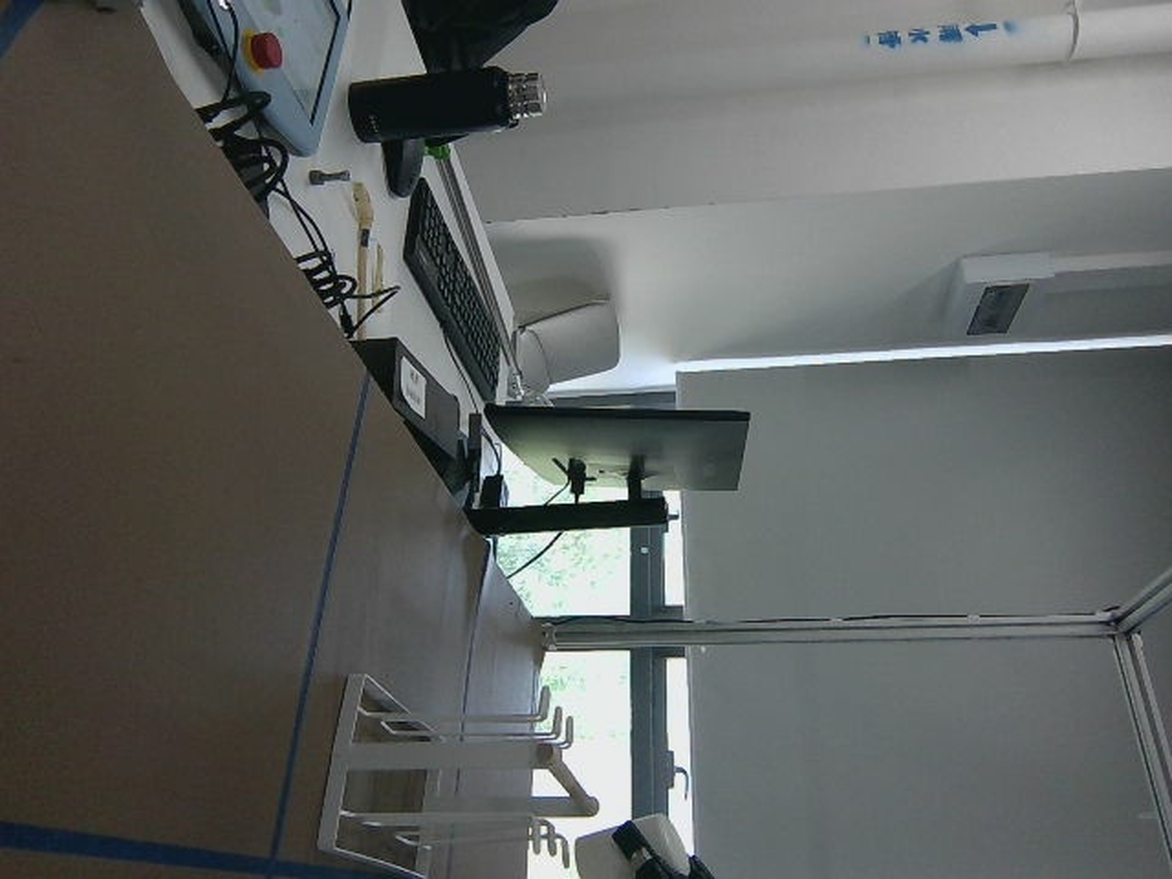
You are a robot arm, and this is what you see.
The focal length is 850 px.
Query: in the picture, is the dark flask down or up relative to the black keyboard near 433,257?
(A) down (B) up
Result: (B) up
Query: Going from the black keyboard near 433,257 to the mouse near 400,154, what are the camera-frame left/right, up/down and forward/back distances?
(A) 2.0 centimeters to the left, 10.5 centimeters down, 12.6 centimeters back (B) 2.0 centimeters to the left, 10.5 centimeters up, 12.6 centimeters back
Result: (B) 2.0 centimeters to the left, 10.5 centimeters up, 12.6 centimeters back
